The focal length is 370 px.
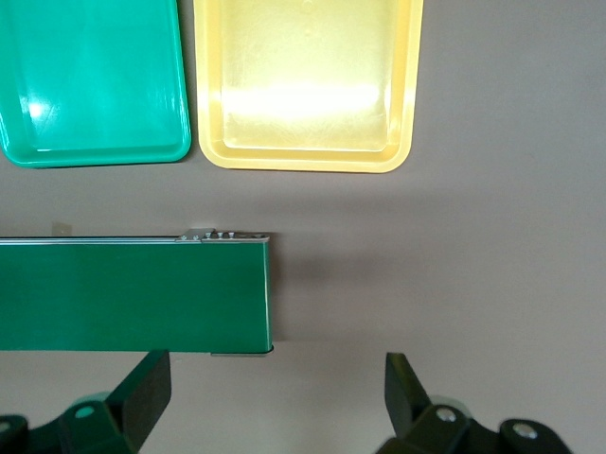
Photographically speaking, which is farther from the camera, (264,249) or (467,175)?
(467,175)

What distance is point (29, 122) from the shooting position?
0.489 m

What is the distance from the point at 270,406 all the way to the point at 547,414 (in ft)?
1.409

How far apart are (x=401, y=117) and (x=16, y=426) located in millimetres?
444

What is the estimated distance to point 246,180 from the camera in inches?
19.48

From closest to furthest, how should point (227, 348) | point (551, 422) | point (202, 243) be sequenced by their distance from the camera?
1. point (202, 243)
2. point (227, 348)
3. point (551, 422)

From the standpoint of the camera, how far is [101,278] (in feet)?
1.512

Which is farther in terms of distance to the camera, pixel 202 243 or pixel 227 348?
pixel 227 348

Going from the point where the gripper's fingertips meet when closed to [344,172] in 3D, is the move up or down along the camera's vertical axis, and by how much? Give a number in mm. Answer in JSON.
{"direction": "up", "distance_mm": 134}

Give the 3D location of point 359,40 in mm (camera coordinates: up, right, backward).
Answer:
(233, 67, -450)

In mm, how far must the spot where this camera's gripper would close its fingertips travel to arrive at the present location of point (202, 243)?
308

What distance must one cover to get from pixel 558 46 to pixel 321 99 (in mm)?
294

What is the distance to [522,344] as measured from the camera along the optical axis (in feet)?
1.753

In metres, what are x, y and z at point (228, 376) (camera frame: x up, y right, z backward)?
(-0.231, -0.119, -0.567)

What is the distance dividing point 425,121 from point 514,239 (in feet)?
0.672

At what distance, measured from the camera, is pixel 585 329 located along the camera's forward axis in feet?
1.724

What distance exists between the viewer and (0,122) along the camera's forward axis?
469mm

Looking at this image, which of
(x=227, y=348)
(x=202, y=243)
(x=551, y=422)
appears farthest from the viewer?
(x=551, y=422)

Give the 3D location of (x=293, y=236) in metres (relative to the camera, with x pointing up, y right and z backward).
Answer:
(-0.012, -0.017, -0.510)

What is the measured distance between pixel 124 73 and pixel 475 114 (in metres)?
0.455

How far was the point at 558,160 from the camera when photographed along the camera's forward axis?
47.3 centimetres

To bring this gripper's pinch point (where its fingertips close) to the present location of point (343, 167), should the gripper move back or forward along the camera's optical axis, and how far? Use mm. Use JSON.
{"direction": "forward", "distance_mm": 299}

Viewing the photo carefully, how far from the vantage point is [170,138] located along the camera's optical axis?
48.6 centimetres

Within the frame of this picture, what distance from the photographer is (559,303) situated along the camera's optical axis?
1.698 feet

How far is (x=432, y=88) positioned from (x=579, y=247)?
30.0cm

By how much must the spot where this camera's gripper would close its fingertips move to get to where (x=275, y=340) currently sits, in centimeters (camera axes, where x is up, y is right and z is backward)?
(-10.9, -3.5, -38.5)

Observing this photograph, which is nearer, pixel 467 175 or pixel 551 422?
pixel 467 175
